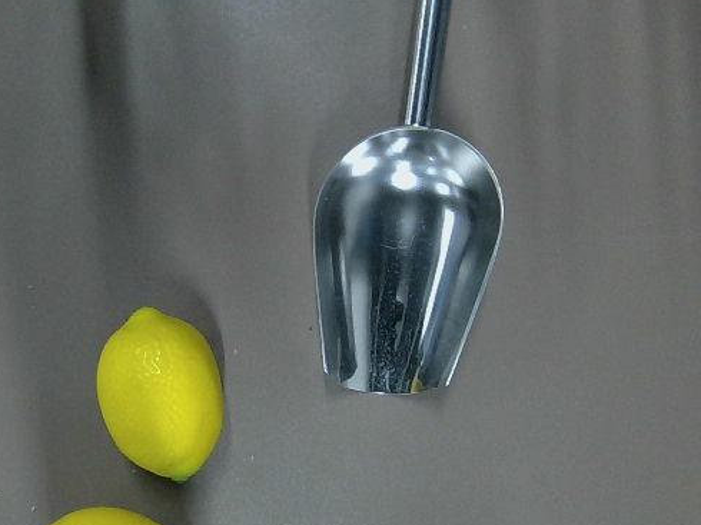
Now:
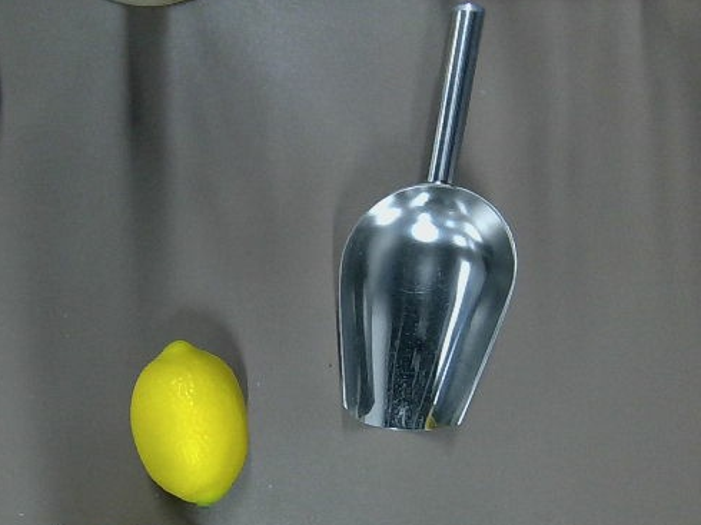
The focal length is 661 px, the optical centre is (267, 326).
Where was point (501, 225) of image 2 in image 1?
[485, 169]
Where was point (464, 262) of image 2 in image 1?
[448, 212]
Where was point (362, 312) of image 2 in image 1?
[340, 270]
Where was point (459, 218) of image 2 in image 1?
[441, 164]
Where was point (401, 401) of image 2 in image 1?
[386, 363]
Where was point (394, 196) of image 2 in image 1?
[368, 142]
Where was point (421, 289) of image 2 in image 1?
[403, 244]
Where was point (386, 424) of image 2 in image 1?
[371, 388]
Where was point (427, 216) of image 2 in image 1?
[406, 164]
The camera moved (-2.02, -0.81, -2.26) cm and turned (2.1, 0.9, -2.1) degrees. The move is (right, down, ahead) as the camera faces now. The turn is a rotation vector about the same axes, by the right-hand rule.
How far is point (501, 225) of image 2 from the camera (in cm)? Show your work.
Same point in image 1: (485, 169)
Lens distortion: small
With the camera's turn undone = (485, 169) rotated by (-2.1, -0.9, 2.1) degrees = (477, 203)
Parallax in x = 477 - 501 = -24 px
Pixels from centre = 477 - 267 = 210 px
Depth = (focal length * move right - pixels from centre * move ahead) / parallax = (661 * (-2.02) - 210 * (-2.26)) / (-24) = (-1335.22 - (-474.6)) / (-24) = -860.62 / (-24) = 35.9 cm
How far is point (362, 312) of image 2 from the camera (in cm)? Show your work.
Same point in image 1: (340, 270)
Lens distortion: small
With the camera's turn undone = (340, 270) rotated by (-2.1, -0.9, 2.1) degrees = (331, 297)
Parallax in x = 331 - 362 = -31 px
Pixels from centre = 331 - 267 = 64 px
Depth = (focal length * move right - pixels from centre * move ahead) / parallax = (661 * (-2.02) - 64 * (-2.26)) / (-31) = (-1335.22 - (-144.64)) / (-31) = -1190.58 / (-31) = 38.4 cm
